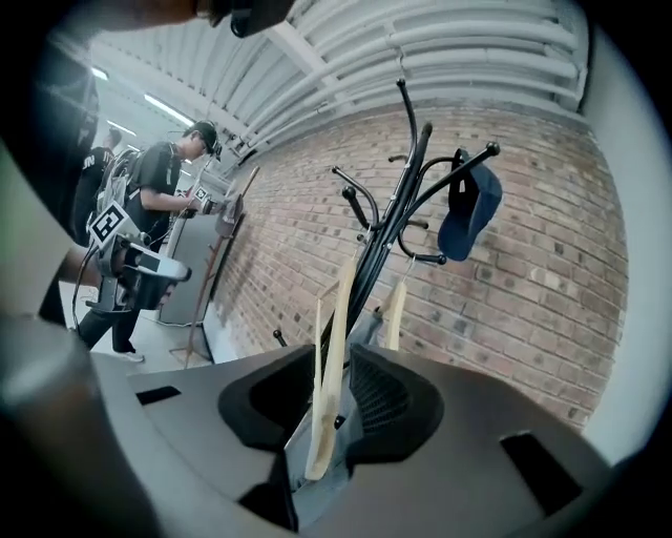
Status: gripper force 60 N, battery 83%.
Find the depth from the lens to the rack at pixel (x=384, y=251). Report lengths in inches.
11.6 inches
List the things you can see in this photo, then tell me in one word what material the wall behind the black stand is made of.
Brick
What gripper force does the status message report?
60 N
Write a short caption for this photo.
Wrist-camera view of a gripper holding a hanger
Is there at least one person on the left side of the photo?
Yes, there are people standing on the left side.
